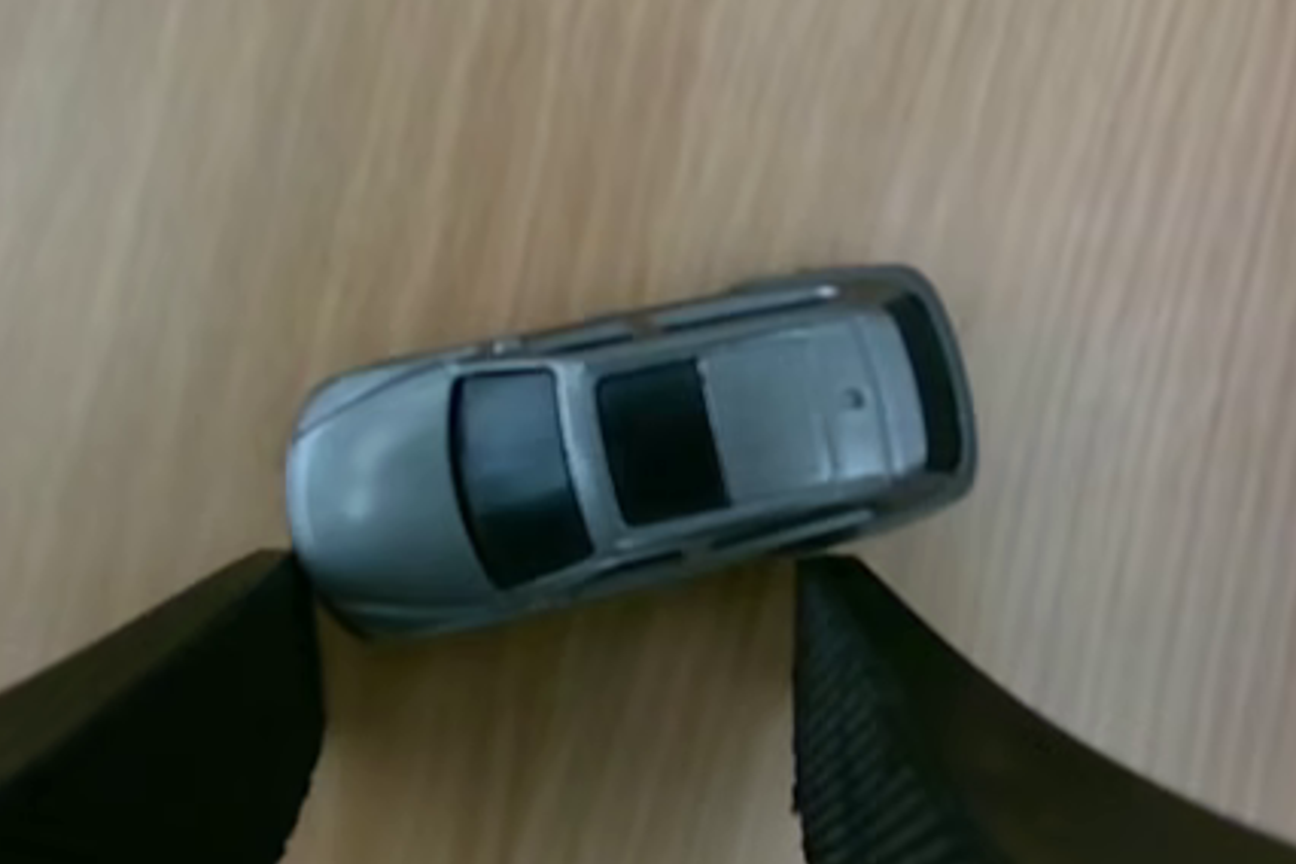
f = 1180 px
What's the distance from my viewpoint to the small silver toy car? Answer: Approximately 0.107 m
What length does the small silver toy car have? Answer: Approximately 0.065 m
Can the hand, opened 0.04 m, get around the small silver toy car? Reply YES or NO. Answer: YES
